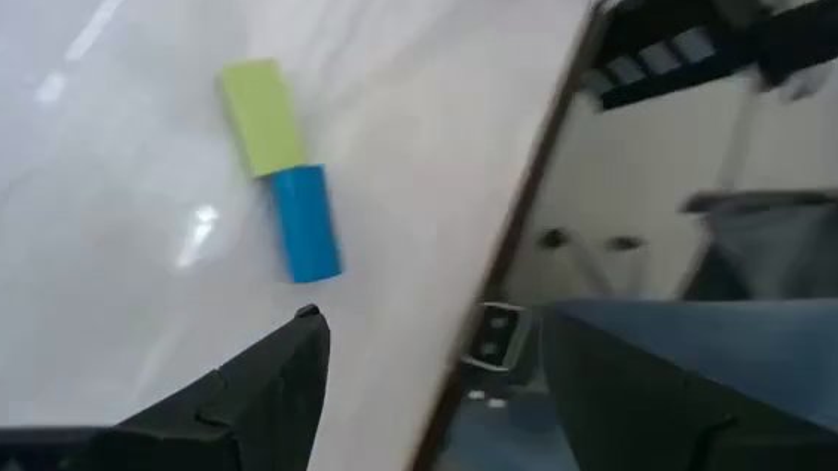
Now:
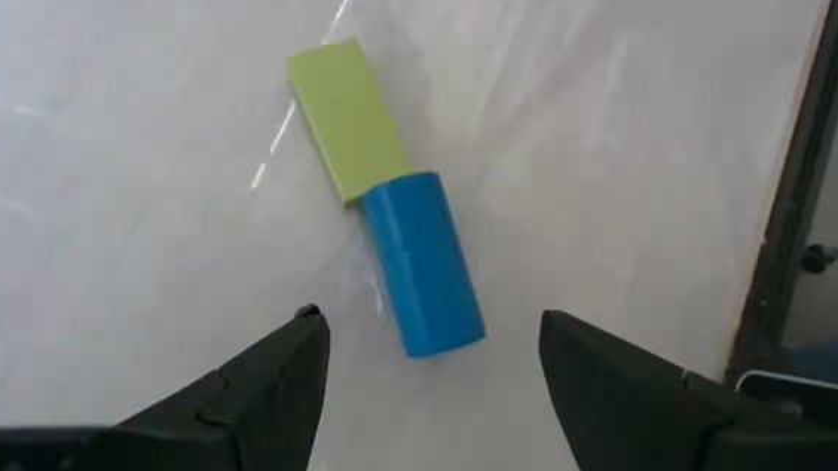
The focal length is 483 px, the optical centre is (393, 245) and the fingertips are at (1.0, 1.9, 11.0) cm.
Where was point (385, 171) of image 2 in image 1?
[286, 160]
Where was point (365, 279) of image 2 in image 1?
[265, 229]
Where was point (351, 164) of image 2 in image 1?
[262, 152]
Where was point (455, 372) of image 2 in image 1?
[319, 295]
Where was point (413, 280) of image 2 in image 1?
[301, 236]
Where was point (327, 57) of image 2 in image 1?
[252, 72]
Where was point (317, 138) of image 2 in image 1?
[240, 131]
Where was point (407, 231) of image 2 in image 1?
[300, 202]
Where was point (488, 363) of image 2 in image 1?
[341, 290]
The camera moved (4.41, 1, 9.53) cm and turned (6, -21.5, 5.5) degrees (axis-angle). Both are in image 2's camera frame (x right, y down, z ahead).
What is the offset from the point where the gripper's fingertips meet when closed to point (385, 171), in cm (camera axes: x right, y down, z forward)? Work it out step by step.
In image 1: (286, 160)
Lens distortion: small
Corrected for the turn = (286, 160) rotated by (-6, 21.5, -5.5) degrees = (465, 214)
Parallax in x = 465 - 385 = 80 px
Pixels from centre = 465 - 393 = 72 px
Depth = (focal length * move right - pixels from centre * move ahead) / parallax = (483 * 4.41 - 72 * 9.53) / 80 = (2130.03 - 686.16) / 80 = 1443.87 / 80 = 18.0 cm
Right of the camera = (x - centre x) * depth / focal length = (385 - 393) * 18.0 / 483 = -0.3 cm
Down from the camera = (y - centre y) * depth / focal length = (171 - 245) * 18.0 / 483 = -2.8 cm
From the fingertips = (right, down, depth) - fingertips = (-0.3, -2.8, 18.0) - (1.0, 1.9, 11.0) = (-1.3, -4.7, 7.0) cm
Would the fingertips close on that exact spot? no
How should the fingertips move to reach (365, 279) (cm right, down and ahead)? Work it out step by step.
In image 1: (265, 229)
Lens distortion: small
Corrected for the turn = (265, 229) rotated by (-6, 21.5, -5.5) degrees = (451, 283)
Parallax in x = 451 - 365 = 86 px
Pixels from centre = 451 - 393 = 58 px
Depth = (focal length * move right - pixels from centre * move ahead) / parallax = (483 * 4.41 - 58 * 9.53) / 86 = (2130.03 - 552.74) / 86 = 1577.29 / 86 = 18.3 cm
Right of the camera = (x - centre x) * depth / focal length = (365 - 393) * 18.3 / 483 = -1.1 cm
Down from the camera = (y - centre y) * depth / focal length = (279 - 245) * 18.3 / 483 = 1.3 cm
From the fingertips = (right, down, depth) - fingertips = (-1.1, 1.3, 18.3) - (1.0, 1.9, 11.0) = (-2.1, -0.6, 7.3) cm
Would the fingertips close on that exact spot? no
